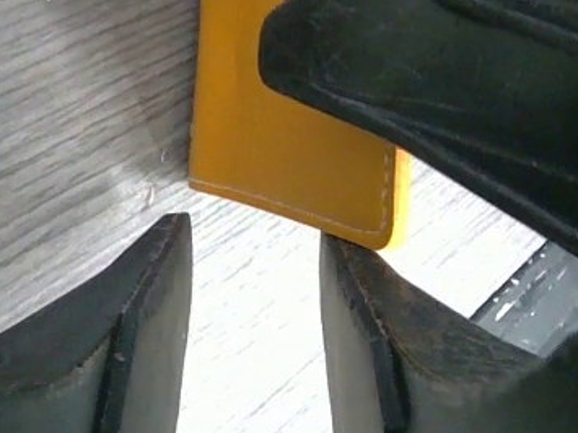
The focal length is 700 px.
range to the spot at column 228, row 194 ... 6.5 inches
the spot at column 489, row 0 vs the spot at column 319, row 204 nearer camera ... the spot at column 489, row 0
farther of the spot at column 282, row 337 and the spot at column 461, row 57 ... the spot at column 282, row 337
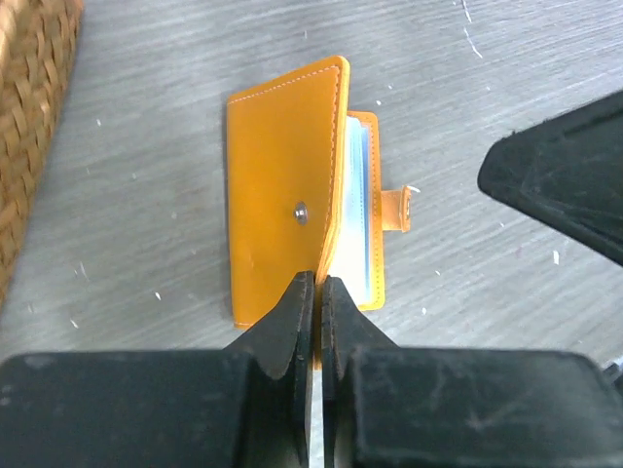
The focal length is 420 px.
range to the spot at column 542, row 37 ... 10.6 inches
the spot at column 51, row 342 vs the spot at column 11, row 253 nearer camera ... the spot at column 11, row 253
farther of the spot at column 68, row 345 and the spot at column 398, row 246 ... the spot at column 398, row 246
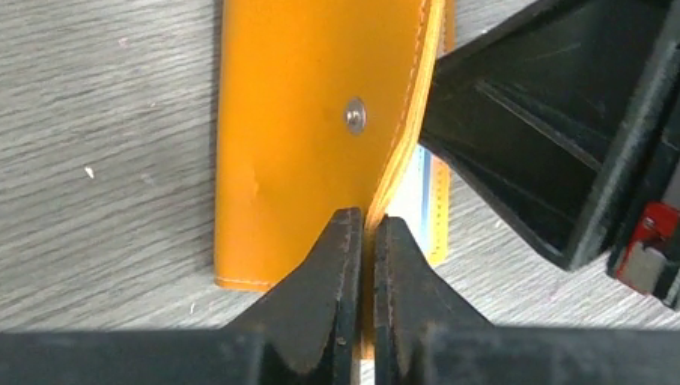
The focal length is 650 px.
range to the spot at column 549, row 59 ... 5.8 inches
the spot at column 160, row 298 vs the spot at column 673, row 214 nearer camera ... the spot at column 673, row 214
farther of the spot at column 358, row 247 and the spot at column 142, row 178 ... the spot at column 142, row 178
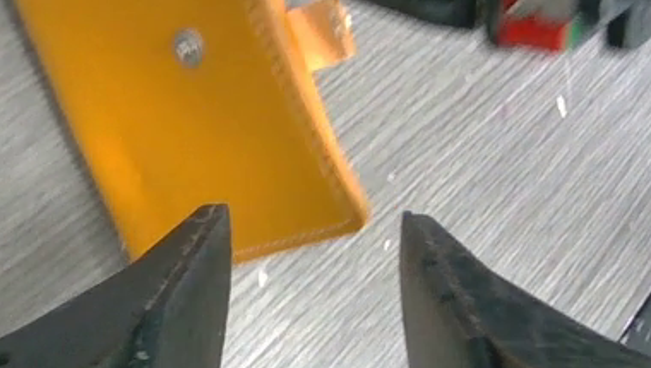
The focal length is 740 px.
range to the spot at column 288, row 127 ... 6.3 inches
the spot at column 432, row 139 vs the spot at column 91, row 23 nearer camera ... the spot at column 91, row 23
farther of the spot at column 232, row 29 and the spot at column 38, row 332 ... the spot at column 232, row 29
